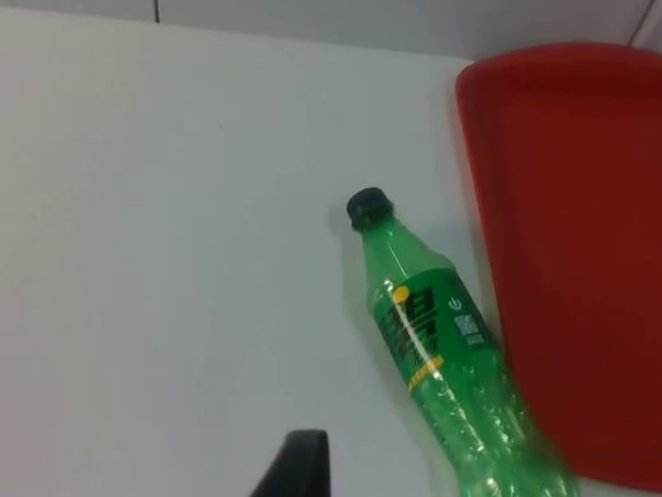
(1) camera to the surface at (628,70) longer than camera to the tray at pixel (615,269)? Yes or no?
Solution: yes
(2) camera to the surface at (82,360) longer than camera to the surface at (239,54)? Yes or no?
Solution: no
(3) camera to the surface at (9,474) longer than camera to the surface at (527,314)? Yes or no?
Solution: no
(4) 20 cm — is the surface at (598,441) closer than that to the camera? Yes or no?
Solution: no
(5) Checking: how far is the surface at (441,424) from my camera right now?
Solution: 44.2 cm
